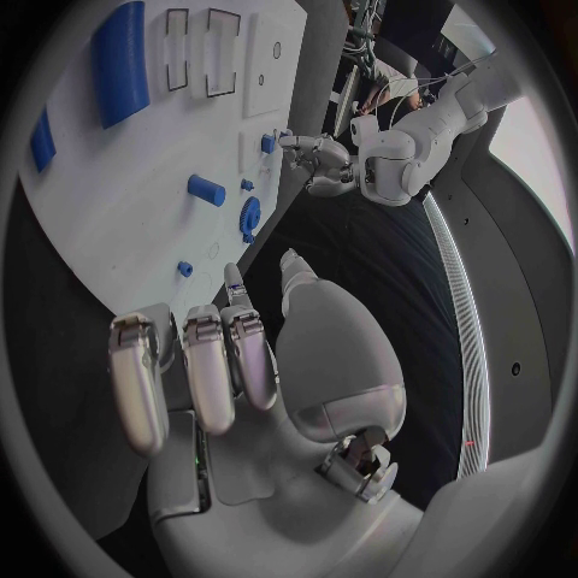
(1) nearer the camera? the surface at (x=220, y=139) or the surface at (x=279, y=117)
Solution: The surface at (x=220, y=139) is closest.
(2) nearer the camera? the surface at (x=275, y=180) or the surface at (x=183, y=294)
Solution: The surface at (x=183, y=294) is closest.
(3) nearer the camera? the surface at (x=271, y=128) or the surface at (x=228, y=181)
Solution: The surface at (x=228, y=181) is closest.
(4) Compute the depth of the surface at (x=174, y=308) in camera coordinates. Report lengths in inches.
Solution: That's 6.9 inches.
